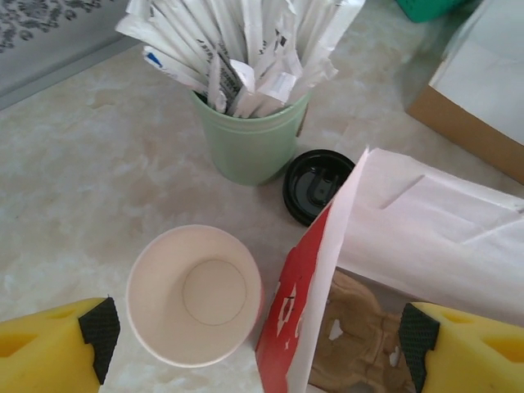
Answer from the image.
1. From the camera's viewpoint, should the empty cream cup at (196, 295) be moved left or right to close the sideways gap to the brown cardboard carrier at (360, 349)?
right
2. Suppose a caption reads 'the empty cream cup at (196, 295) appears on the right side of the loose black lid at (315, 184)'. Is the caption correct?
no
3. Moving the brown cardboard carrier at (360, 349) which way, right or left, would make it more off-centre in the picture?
right
